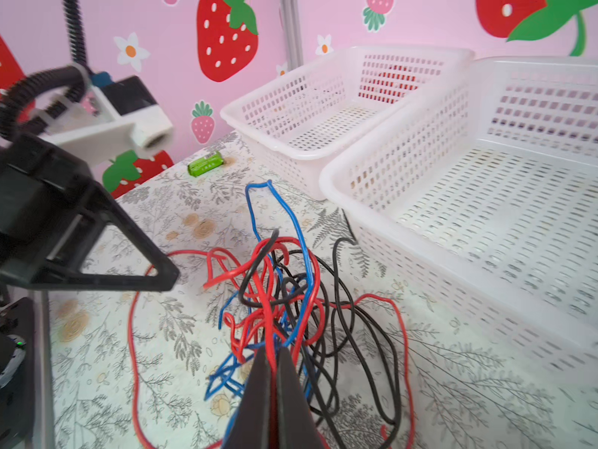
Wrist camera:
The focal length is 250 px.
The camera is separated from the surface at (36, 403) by 0.244 metres.
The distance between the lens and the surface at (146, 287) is 0.162 metres.
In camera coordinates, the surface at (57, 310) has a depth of 0.322 metres.
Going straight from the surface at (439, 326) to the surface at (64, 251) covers 0.300 metres.
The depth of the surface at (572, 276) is 0.261 metres.
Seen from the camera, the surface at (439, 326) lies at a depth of 0.251 metres.
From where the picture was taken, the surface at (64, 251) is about 0.135 metres away.
